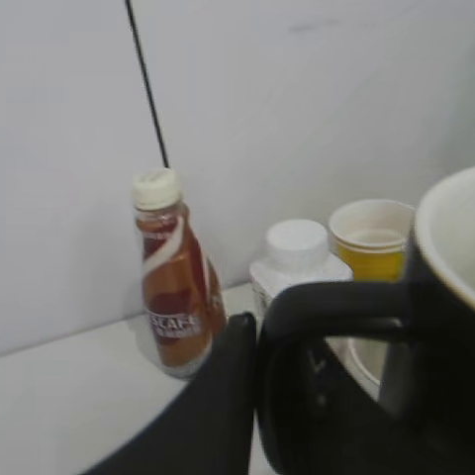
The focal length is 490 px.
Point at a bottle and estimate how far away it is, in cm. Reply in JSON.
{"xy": [181, 286], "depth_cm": 34.1}
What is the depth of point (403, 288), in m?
0.093
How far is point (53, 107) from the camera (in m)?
0.366
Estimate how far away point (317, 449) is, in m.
0.067
